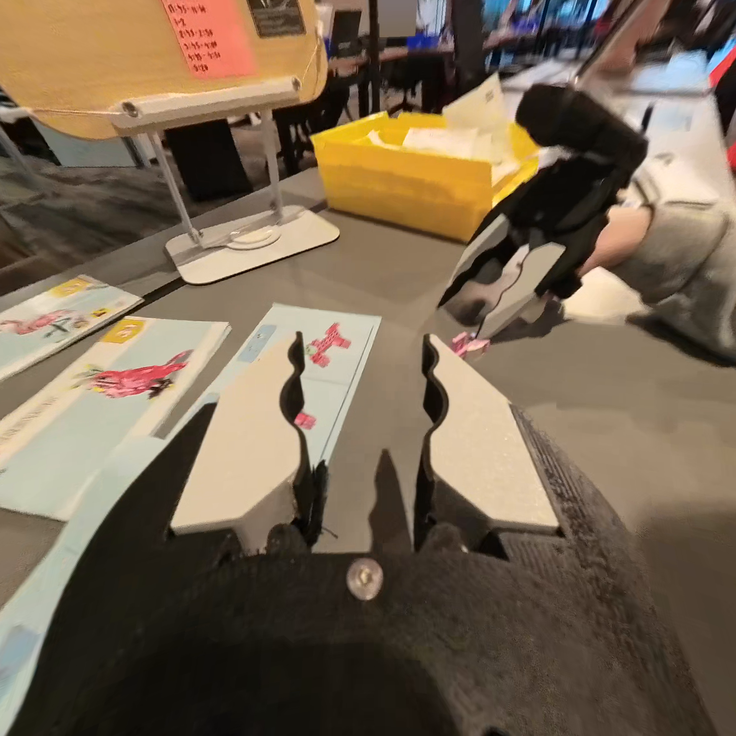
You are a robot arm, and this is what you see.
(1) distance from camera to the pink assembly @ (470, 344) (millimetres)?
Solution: 287
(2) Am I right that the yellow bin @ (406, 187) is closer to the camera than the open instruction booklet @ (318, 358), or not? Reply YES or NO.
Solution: NO
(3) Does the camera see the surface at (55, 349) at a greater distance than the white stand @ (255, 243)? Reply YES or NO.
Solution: NO
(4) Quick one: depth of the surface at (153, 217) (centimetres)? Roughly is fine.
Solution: 234
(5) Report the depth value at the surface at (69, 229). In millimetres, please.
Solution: 2260
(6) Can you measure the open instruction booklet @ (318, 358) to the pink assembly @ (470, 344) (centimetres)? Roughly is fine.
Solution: 14
